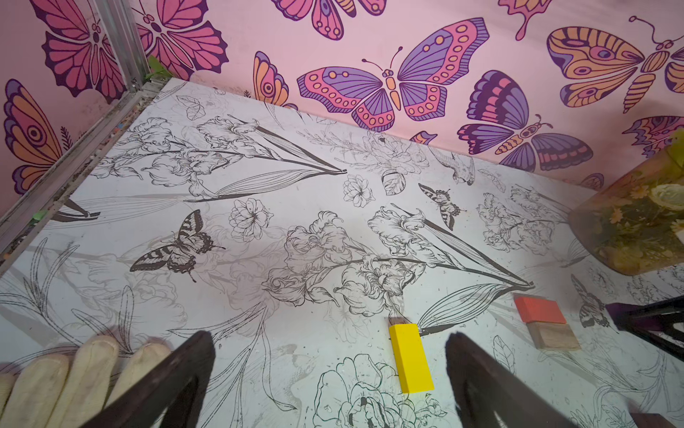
<question>Tell me the along-axis distance from the gripper's tips to the plain-wood block @ (552, 336). [cm] Number only.</question>
<answer>15.0</answer>
<question>Which way is the plain-wood block @ (552, 336) from the gripper, left or right?</question>
<answer>right</answer>
<question>if the hand moves 11 cm straight ahead, does it still fall short of the red block @ (538, 309)</question>
<answer>Yes.</answer>
<question>How far does the hand have to reach forward to get level with the yellow rectangular block @ (407, 344) in cm? Number only.</question>
<answer>11.3</answer>
<question>Measure the sideways offset of the yellow rectangular block @ (407, 344) from the jaws. [cm] Number only. Use signs: + is left.</question>
<answer>-8.5</answer>
